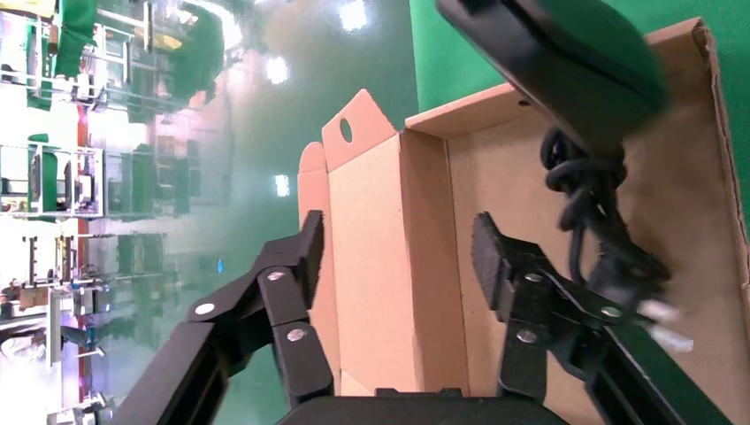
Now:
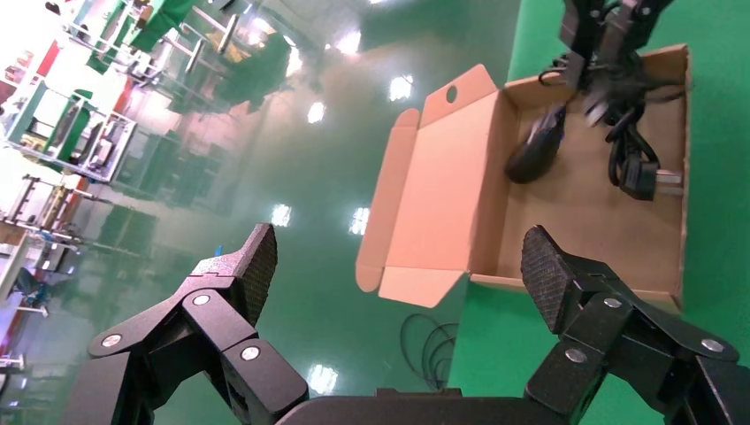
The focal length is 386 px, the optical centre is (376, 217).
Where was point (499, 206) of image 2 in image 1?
[445, 305]
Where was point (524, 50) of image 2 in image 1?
[425, 36]
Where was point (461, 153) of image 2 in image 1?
[378, 225]
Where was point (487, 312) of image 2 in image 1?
out of view
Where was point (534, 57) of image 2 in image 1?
[441, 47]
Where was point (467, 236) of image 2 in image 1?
[412, 362]
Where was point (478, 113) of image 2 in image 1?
[383, 165]
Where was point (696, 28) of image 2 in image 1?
out of view
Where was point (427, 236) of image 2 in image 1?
[370, 341]
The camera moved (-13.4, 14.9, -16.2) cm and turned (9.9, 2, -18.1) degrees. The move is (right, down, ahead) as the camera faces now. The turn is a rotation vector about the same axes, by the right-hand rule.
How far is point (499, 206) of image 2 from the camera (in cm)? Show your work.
In image 1: (445, 305)
Lens distortion: small
With the camera's turn undone = (445, 305) rotated by (-9.9, -2, 18.1) degrees = (392, 394)
Shift in y = 394 - 206 = 188 px
Pixels from centre = 394 - 217 = 177 px
Depth = (focal length * move down - pixels from centre * move ahead) / shift = (386 * 14.9 - 177 * (-16.2)) / 188 = (5751.4 - (-2867.4)) / 188 = 8618.8 / 188 = 45.8 cm
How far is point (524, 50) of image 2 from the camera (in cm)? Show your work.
In image 1: (425, 36)
Lens distortion: small
With the camera's turn undone = (425, 36) rotated by (-9.9, -2, 18.1) degrees = (449, 132)
Shift in y = 132 - 50 = 82 px
Pixels from centre = 132 - 217 = -85 px
Depth = (focal length * move down - pixels from centre * move ahead) / shift = (386 * 14.9 - (-85) * (-16.2)) / 82 = (5751.4 - 1377) / 82 = 4374.4 / 82 = 53.3 cm
